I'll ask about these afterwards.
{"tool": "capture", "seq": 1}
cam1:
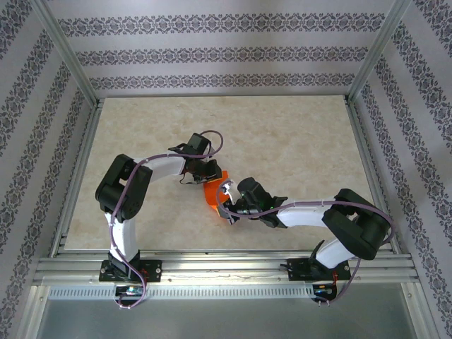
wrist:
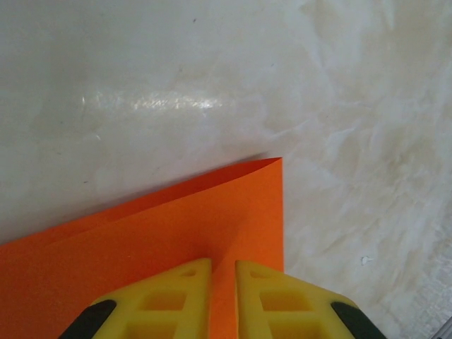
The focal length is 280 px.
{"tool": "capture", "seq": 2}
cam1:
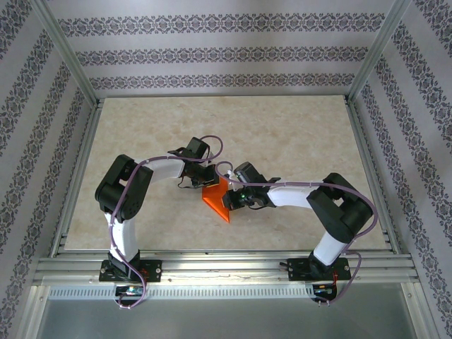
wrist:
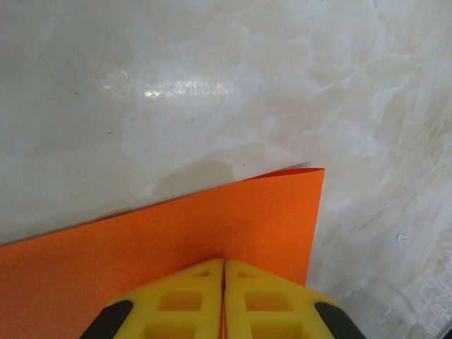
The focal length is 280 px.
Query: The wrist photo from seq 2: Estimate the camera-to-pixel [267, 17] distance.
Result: 7 cm
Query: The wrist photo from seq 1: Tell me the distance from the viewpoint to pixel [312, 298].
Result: 7 cm
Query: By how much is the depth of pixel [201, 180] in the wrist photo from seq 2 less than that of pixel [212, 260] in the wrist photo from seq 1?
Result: 2 cm
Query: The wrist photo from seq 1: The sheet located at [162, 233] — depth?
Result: 9 cm
